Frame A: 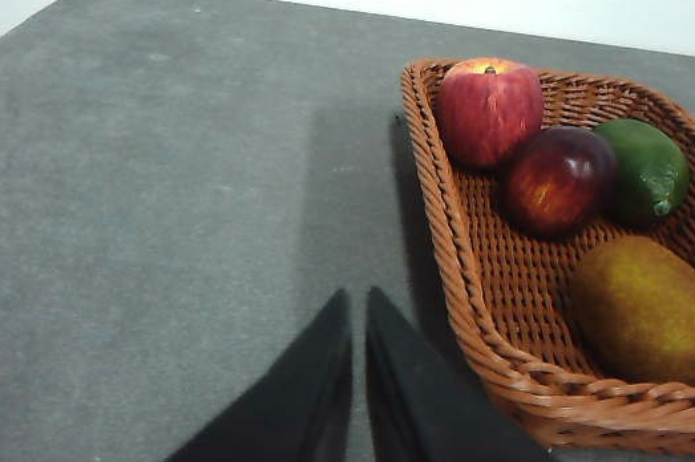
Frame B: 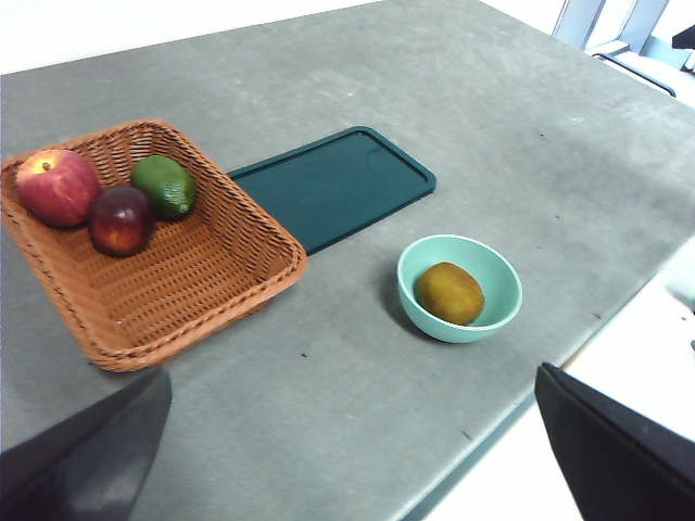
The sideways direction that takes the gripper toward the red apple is left.
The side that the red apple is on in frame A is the right.
